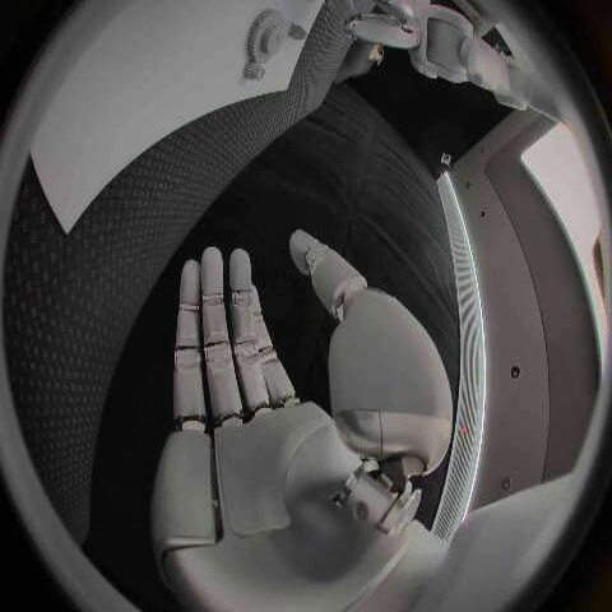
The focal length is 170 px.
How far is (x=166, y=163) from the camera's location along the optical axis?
0.368 ft
